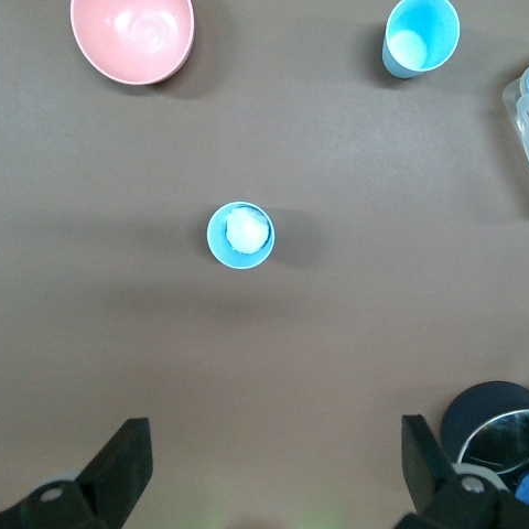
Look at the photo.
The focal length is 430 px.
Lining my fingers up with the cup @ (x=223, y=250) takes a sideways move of 9 centimetres to the left.
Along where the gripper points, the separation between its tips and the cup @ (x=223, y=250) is 39 centimetres.
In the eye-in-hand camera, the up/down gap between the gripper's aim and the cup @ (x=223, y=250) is 4 centimetres up.
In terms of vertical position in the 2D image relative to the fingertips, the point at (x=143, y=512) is further down.
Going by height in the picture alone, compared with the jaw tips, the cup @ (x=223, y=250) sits higher.
